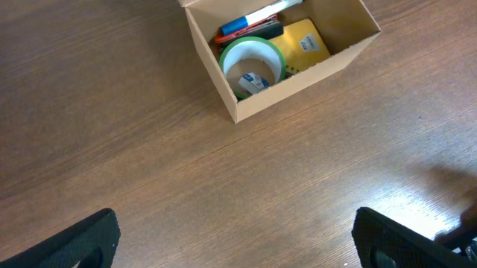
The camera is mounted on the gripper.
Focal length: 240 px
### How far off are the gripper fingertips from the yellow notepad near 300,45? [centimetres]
Right now, the yellow notepad near 300,45 is 32.7 centimeters from the gripper tips.

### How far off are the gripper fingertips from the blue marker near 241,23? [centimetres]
Right now, the blue marker near 241,23 is 31.6 centimeters from the gripper tips.

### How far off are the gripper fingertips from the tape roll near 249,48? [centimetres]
Right now, the tape roll near 249,48 is 29.5 centimeters from the gripper tips.

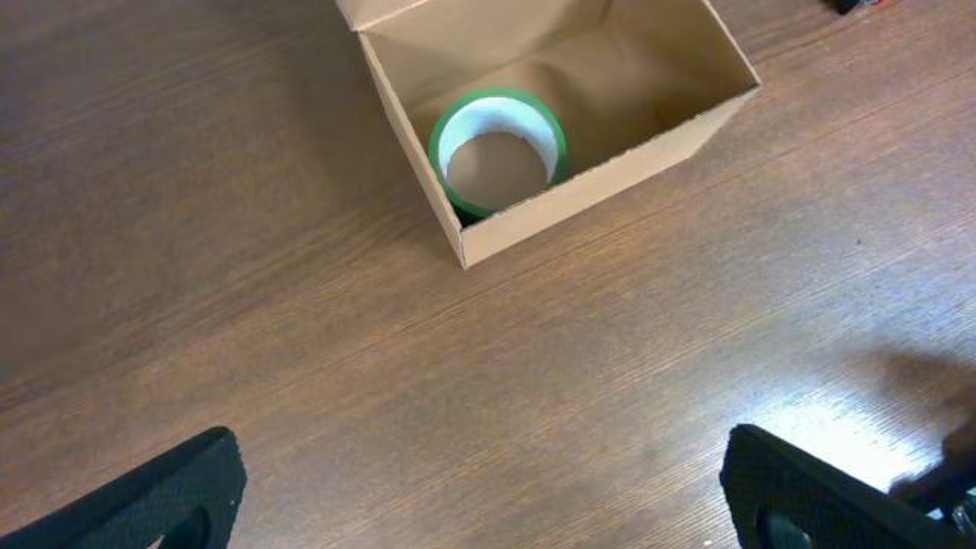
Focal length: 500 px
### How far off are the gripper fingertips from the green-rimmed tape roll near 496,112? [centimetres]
Right now, the green-rimmed tape roll near 496,112 is 29.8 centimeters from the gripper tips.

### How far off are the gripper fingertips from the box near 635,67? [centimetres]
Right now, the box near 635,67 is 36.8 centimeters from the gripper tips.

